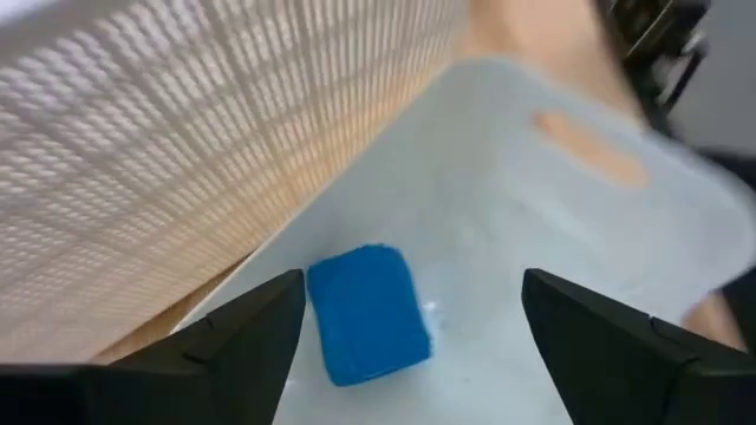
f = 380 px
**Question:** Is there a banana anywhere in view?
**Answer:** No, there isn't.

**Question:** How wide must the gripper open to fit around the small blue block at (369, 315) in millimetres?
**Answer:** 45 mm

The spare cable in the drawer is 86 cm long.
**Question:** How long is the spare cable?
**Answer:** 86 cm.

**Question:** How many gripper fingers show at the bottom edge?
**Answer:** Two.

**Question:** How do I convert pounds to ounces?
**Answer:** Multiply the number of pounds by 16 to get ounces.

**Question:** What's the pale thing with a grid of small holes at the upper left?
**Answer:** It looks like the side of a woven or perforated plastic basket.

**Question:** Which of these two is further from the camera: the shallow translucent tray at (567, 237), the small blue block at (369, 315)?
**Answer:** the shallow translucent tray

